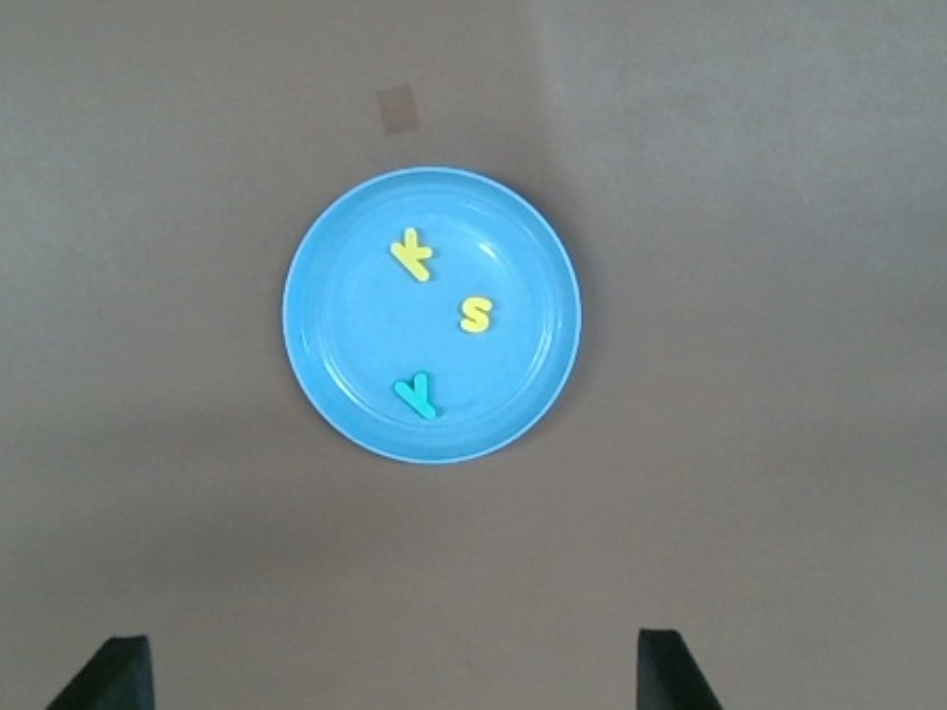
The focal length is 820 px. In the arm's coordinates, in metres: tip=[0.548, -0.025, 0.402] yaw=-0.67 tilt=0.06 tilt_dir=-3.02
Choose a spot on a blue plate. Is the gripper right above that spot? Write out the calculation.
Blue plate: pixel (428, 372)
Where the gripper would land: (460, 354)
Offset right in the picture ≈ -0.022 m
Offset up in the picture ≈ -0.012 m
Picture right, in the arm's axes = (cos(yaw), sin(yaw)) = (cos(-0.67), sin(-0.67)) = (0.784, -0.621)
Picture up, in the arm's axes = (-sin(yaw), cos(yaw)) = (0.621, 0.784)
Move = offset right * picture right + offset up * picture up = -0.022 * (0.784, -0.621) + (-0.012) * (0.621, 0.784) = (-0.025, 0.004) m
Goal = tip + move = (0.548, -0.025) + (-0.025, 0.004) = (0.523, -0.021) m
Distance to move = sqrt((-0.025)^2 + 0.004^2) = 0.025 m
Lined up (within 0.02 m)? 0.025 >= 0.02, so no
